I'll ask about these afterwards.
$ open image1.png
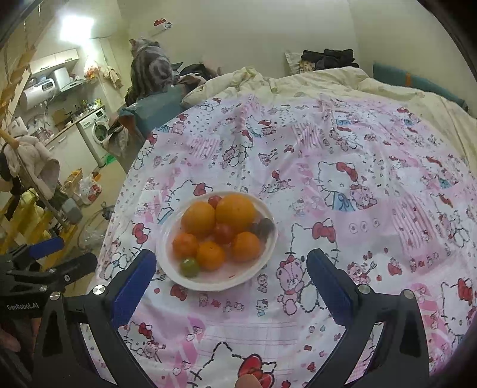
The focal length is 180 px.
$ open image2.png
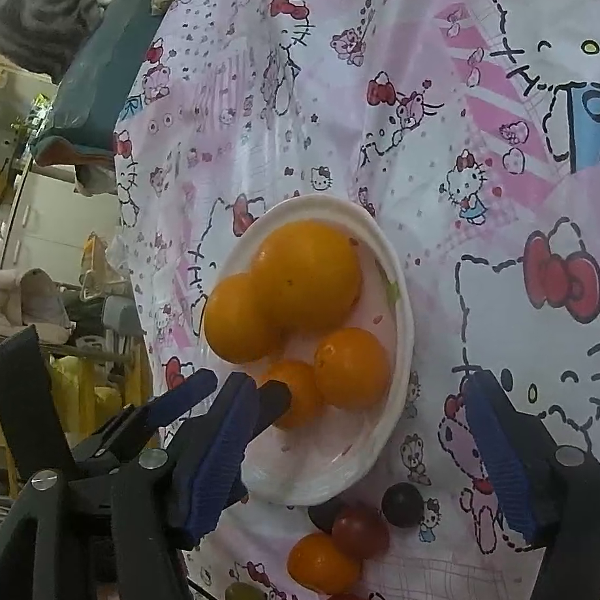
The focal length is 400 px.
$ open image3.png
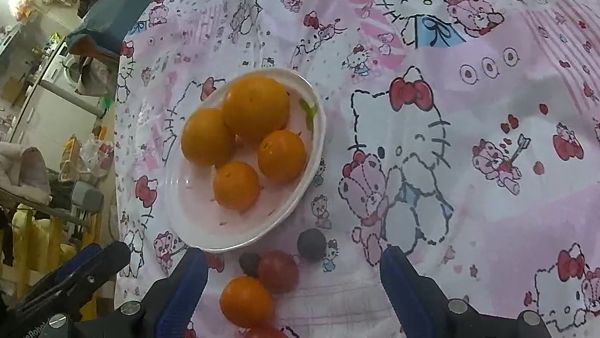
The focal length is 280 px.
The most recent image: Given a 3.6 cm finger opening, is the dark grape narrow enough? Yes.
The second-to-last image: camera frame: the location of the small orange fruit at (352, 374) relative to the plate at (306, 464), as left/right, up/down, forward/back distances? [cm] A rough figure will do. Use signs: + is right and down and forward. +3, -7, -3
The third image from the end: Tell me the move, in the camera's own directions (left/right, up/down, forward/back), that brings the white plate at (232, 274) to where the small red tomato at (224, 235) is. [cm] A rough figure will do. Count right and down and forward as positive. -1, -5, +2
